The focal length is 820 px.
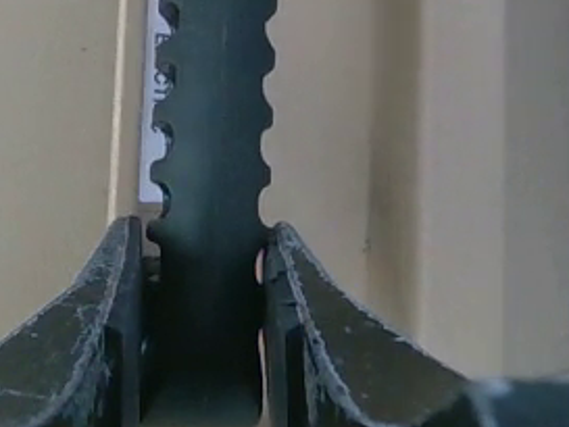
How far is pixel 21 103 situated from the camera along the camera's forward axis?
152 millimetres

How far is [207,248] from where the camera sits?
13.7 centimetres

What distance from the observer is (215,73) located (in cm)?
14.1

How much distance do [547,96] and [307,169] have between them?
0.238m

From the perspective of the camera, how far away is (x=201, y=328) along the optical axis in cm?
13.6

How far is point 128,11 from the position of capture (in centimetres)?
16.7

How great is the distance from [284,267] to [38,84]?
2.67 inches

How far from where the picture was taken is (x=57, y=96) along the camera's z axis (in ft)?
0.515

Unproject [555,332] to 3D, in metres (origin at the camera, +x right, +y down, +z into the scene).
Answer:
(0.132, 0.057, 0.419)

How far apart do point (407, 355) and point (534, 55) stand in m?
0.350

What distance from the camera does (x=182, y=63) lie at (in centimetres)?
14.1

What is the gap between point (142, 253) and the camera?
5.16 inches

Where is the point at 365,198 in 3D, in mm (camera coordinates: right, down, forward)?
(22, -4, 227)

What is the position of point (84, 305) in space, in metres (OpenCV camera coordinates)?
(-0.025, 0.011, 0.101)

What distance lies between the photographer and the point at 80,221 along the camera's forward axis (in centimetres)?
16.1
